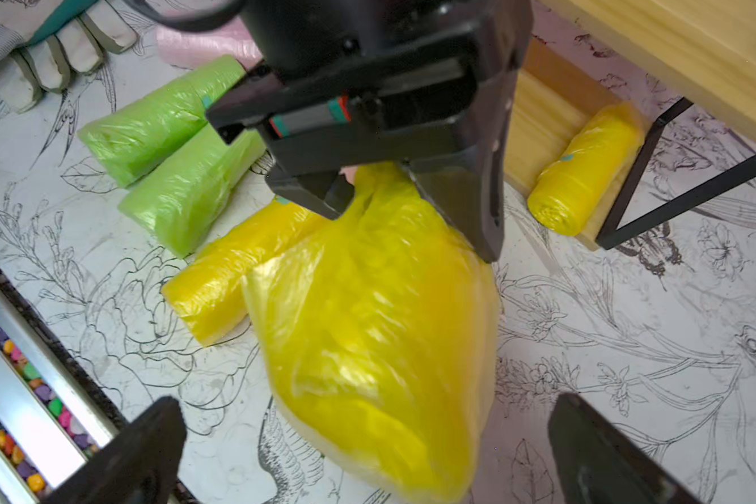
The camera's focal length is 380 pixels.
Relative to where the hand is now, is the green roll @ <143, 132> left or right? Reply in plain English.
With the gripper as reference, the green roll @ <143, 132> sits to the left.
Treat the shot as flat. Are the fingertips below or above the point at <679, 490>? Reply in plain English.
In the shot, the fingertips are above the point at <679, 490>.
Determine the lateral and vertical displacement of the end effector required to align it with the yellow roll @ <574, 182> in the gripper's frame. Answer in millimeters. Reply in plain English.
The in-plane displacement from the gripper axis to the yellow roll @ <574, 182> amounts to 187 millimeters right and 53 millimeters down.
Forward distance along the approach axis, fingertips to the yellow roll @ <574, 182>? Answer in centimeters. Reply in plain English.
Only counting the approach direction, the yellow roll @ <574, 182> is forward of the fingertip plane by 25.7 centimeters.
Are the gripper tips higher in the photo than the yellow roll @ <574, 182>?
No.
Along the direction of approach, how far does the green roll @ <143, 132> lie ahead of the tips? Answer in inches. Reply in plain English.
Projected onto the approach axis, the distance from the fingertips to the green roll @ <143, 132> comes to 9.3 inches.
